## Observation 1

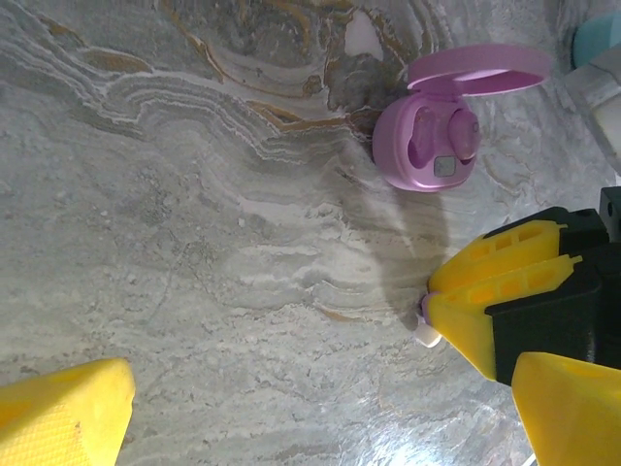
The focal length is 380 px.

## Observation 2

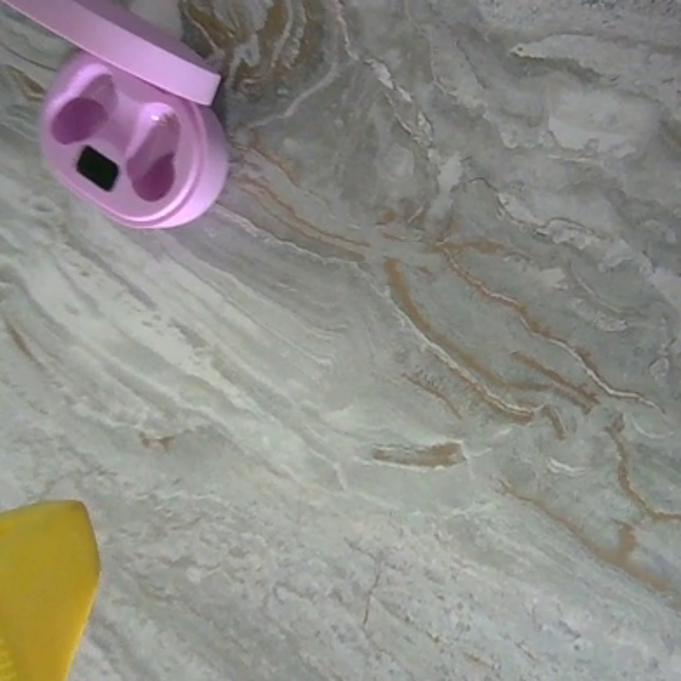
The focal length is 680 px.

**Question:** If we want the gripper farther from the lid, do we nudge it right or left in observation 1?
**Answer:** Left

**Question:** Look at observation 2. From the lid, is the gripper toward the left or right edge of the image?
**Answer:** Right

